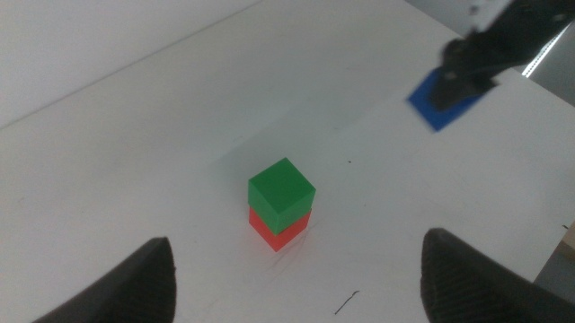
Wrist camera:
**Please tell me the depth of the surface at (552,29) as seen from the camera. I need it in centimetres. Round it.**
Roughly 28 centimetres

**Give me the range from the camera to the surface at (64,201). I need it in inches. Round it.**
Roughly 20 inches

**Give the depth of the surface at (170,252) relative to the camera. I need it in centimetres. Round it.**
Roughly 12 centimetres

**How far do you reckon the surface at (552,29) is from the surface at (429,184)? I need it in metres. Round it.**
Roughly 0.30 metres

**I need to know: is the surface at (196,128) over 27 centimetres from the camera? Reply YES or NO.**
YES

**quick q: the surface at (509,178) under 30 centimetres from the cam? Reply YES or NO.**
NO

